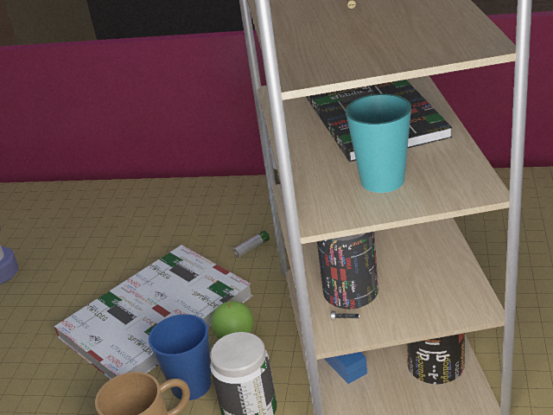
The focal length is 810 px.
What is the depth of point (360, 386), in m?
1.057
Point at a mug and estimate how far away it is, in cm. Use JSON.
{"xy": [138, 395], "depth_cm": 104.2}
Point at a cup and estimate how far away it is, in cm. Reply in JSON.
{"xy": [187, 363], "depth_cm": 103.6}
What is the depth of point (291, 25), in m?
0.844
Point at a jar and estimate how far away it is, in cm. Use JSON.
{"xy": [349, 270], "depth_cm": 90.5}
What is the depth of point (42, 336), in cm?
122.9
